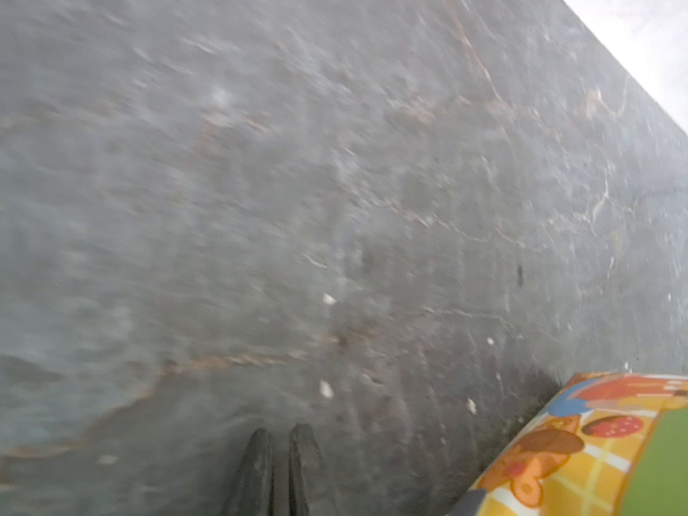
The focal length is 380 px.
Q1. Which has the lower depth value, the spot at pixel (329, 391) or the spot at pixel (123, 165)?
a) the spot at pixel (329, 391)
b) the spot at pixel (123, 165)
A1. b)

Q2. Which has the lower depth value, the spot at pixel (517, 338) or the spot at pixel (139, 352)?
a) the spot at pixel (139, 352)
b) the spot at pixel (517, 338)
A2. a)

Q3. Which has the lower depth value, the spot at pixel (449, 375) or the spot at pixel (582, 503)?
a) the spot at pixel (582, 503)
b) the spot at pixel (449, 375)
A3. a)

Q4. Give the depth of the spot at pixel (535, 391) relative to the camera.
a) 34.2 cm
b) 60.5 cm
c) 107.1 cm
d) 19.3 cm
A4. d)

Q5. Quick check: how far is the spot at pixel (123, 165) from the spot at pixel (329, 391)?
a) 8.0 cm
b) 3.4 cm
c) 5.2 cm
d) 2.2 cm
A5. a)

